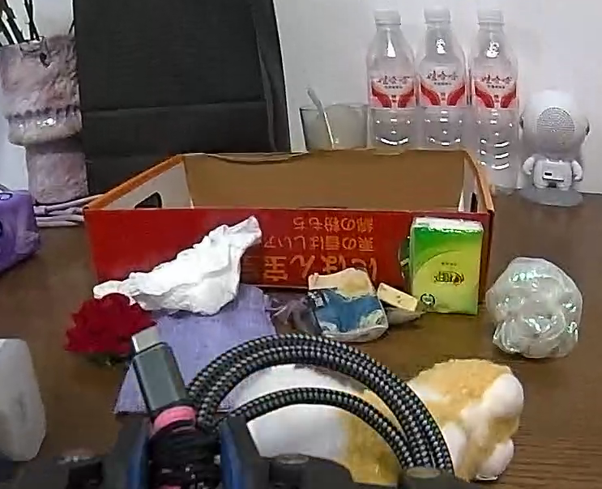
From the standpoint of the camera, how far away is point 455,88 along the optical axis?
675 mm

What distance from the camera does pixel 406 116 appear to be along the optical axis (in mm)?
701

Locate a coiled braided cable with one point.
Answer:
(314, 352)

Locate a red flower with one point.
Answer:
(105, 325)

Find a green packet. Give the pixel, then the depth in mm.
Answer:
(446,268), 403 mm

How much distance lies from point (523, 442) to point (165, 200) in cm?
44.8

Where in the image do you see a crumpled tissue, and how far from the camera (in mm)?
(190, 276), 391 mm

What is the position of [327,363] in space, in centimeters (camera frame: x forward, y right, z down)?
(15.4, 0.7, 3.1)

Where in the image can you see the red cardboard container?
[288, 240]

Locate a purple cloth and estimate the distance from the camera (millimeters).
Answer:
(231, 325), 387 millimeters

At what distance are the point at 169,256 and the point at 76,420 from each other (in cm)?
18.0

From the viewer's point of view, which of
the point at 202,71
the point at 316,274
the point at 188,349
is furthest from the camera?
the point at 202,71

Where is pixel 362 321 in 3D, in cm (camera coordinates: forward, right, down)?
(38.3, 4.0, 4.8)

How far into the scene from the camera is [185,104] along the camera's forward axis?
69.7cm

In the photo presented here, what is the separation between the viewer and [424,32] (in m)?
0.708

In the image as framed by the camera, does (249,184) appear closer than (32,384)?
No

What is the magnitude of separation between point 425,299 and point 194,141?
1.308ft

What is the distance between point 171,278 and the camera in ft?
1.277

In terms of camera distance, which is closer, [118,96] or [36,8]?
[118,96]

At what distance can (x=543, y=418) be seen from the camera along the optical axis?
0.982 ft

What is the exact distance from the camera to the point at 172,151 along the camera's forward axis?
2.346 feet

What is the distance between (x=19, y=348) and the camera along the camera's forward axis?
0.272m

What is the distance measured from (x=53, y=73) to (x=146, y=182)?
0.281 meters
